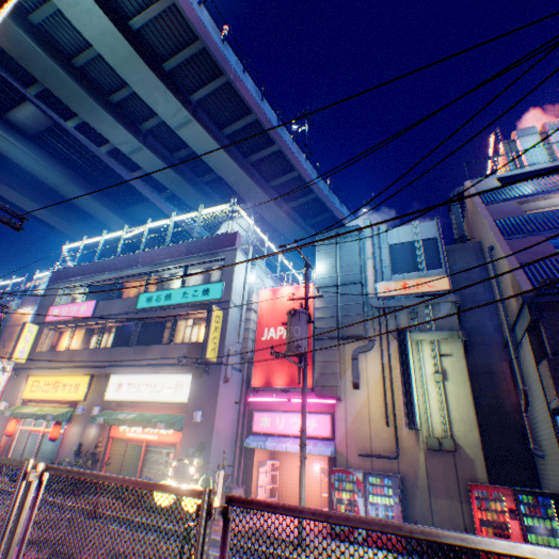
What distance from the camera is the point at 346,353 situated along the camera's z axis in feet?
49.9

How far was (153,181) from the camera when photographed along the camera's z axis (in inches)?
1296

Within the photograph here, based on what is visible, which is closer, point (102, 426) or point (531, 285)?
point (531, 285)

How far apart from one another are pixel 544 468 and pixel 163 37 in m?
28.1

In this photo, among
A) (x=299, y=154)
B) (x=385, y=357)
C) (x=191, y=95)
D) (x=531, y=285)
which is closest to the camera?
(x=531, y=285)

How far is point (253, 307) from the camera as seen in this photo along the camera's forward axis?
1778cm

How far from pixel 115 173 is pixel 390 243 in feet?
97.3

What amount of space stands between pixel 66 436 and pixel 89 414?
1.67 m

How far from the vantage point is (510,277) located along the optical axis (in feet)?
39.9

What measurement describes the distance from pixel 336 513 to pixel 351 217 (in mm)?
38887

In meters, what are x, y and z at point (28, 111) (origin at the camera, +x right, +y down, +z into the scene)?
(-20.98, -14.04, 27.06)

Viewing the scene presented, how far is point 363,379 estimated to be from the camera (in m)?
14.5

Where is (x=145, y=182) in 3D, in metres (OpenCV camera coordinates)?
(-13.35, -9.63, 33.05)

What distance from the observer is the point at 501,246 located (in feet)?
43.1

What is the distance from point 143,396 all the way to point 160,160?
64.5ft

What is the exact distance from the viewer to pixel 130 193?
120ft

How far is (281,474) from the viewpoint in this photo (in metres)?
16.6

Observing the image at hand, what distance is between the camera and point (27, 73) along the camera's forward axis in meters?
23.1

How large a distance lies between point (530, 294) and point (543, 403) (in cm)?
323

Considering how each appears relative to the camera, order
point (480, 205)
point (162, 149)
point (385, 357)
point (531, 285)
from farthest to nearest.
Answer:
point (162, 149) → point (480, 205) → point (385, 357) → point (531, 285)

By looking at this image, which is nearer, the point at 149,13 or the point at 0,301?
the point at 149,13

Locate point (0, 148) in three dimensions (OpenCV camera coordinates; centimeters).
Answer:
(-2506, -1174, 2912)
